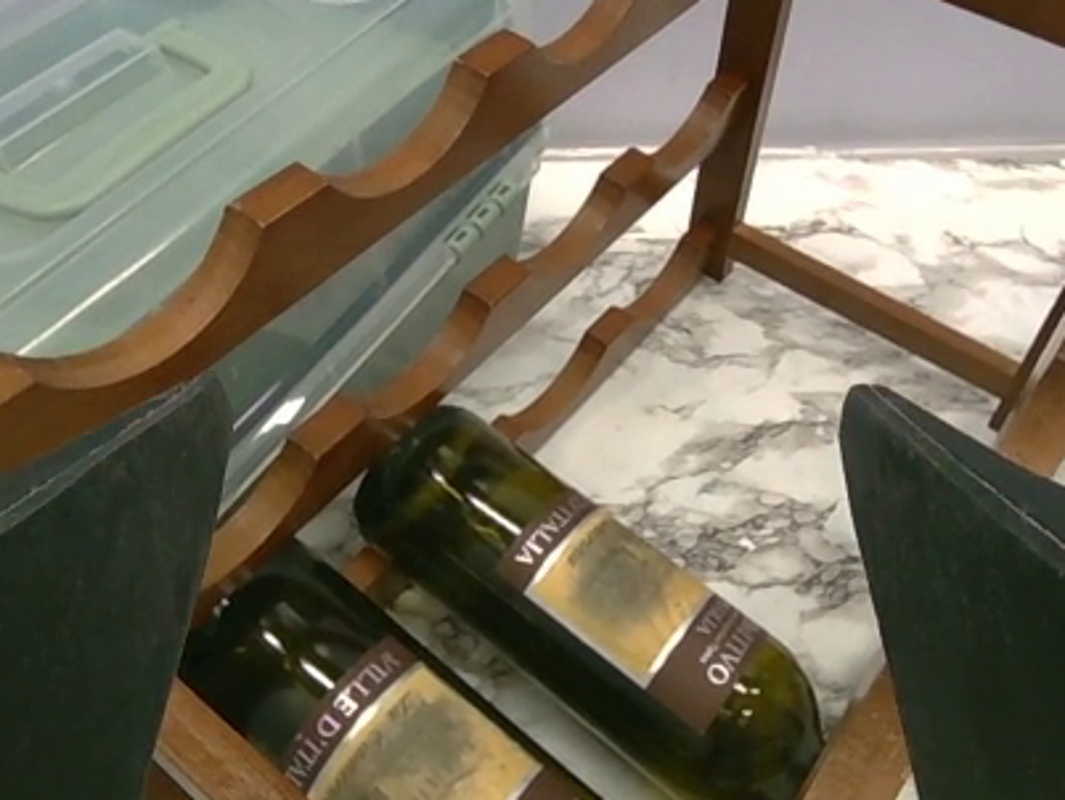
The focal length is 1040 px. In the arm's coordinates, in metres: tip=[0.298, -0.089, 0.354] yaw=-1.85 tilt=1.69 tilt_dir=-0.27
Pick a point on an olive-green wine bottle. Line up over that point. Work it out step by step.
Olive-green wine bottle: at (615, 629)
Where the gripper would land: (511, 777)
Offset right in the image ≈ 0.039 m
Offset up in the image ≈ 0.105 m
Image right, in the arm's axes = (cos(yaw), sin(yaw)) = (cos(-1.85), sin(-1.85)) = (-0.276, -0.961)
Image up, in the arm's axes = (-sin(yaw), cos(yaw)) = (0.961, -0.276)
Move = offset right × image right + offset up × image up = 0.039 × (-0.276, -0.961) + 0.105 × (0.961, -0.276) = (0.090, -0.066) m
Goal = tip + move = (0.298, -0.089) + (0.090, -0.066) = (0.388, -0.155) m
Distance to move = √(0.090² + (-0.066)²) = 0.112 m
Lined up already (within 0.02 m)? 0.112 ≥ 0.02, so no
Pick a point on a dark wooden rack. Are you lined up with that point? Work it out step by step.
Dark wooden rack: at (298, 226)
Where the gripper would land: (511, 777)
Offset right in the image ≈ -0.069 m
Offset up in the image ≈ 0.133 m
Image right, in the arm's axes = (cos(yaw), sin(yaw)) = (cos(-1.85), sin(-1.85)) = (-0.276, -0.961)
Image up, in the arm's axes = (-sin(yaw), cos(yaw)) = (0.961, -0.276)
Move = offset right × image right + offset up × image up = -0.069 × (-0.276, -0.961) + 0.133 × (0.961, -0.276) = (0.147, 0.030) m
Goal = tip + move = (0.298, -0.089) + (0.147, 0.030) = (0.445, -0.059) m
Distance to move = √(0.147² + 0.030²) = 0.150 m
Lined up (within 0.02 m)? 0.150 ≥ 0.02, so no
